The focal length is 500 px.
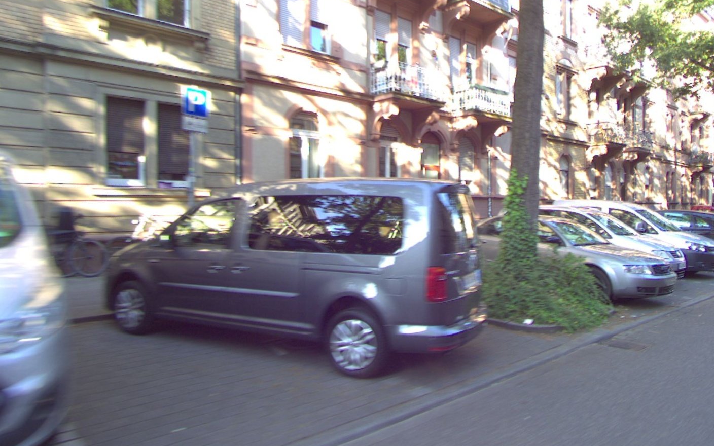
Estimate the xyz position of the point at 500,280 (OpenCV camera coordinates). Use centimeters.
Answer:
(201, 77, 700)

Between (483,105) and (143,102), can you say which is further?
(483,105)

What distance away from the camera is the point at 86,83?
9.96 metres

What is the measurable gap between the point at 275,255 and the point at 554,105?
19989 millimetres

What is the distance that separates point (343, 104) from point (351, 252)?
10.1m

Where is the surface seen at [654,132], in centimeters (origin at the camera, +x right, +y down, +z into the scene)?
(1646, -482, 2722)

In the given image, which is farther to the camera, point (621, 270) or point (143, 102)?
point (143, 102)

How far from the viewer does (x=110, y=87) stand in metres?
10.2

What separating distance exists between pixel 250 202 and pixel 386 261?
172 centimetres

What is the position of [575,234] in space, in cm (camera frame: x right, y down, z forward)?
(393, 21, 893)

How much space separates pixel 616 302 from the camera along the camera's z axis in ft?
27.3

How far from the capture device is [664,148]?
100 ft

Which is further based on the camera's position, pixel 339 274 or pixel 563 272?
pixel 563 272

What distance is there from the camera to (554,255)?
868cm

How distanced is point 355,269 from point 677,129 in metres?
35.6

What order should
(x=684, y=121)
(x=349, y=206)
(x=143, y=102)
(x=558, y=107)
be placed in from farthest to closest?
1. (x=684, y=121)
2. (x=558, y=107)
3. (x=143, y=102)
4. (x=349, y=206)

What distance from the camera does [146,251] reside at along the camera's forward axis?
5.93 m

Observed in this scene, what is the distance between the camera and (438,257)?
4405mm

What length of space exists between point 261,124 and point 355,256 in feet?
28.0

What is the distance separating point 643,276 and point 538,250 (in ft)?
6.04

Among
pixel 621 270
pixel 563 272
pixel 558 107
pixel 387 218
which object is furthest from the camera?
pixel 558 107

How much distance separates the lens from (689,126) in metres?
34.6

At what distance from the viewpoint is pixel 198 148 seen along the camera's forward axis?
11444 millimetres
